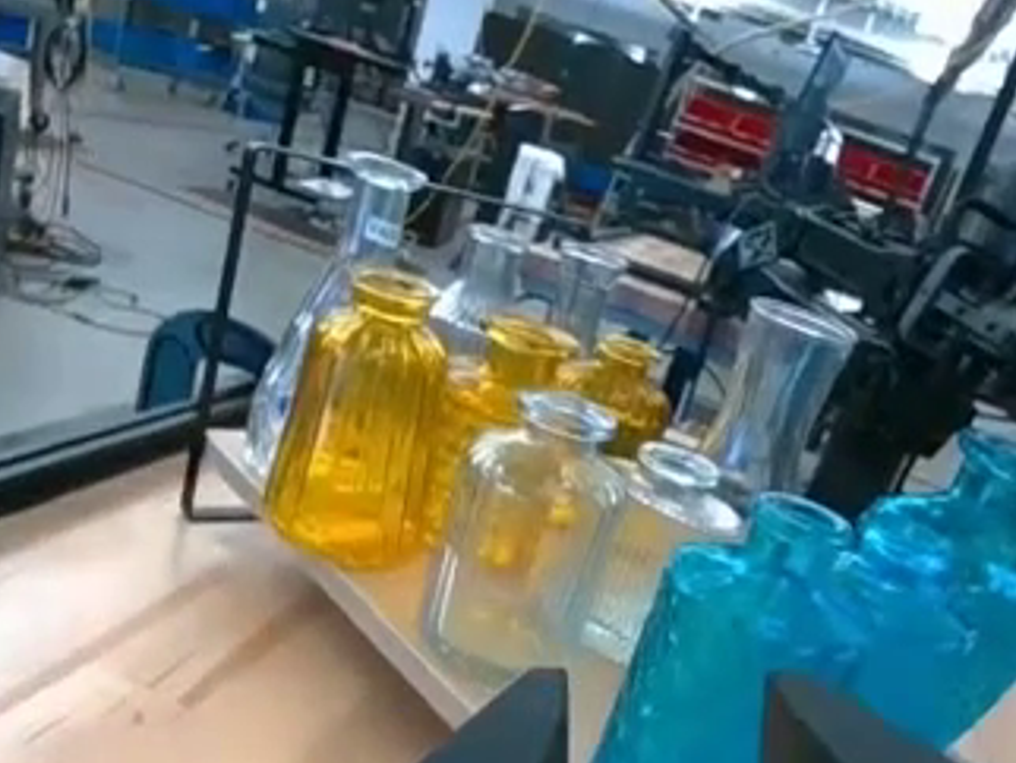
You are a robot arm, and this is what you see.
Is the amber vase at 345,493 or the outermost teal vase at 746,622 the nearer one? The outermost teal vase
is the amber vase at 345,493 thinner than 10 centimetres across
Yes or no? Yes
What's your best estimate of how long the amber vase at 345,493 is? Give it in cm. ~11.5 centimetres
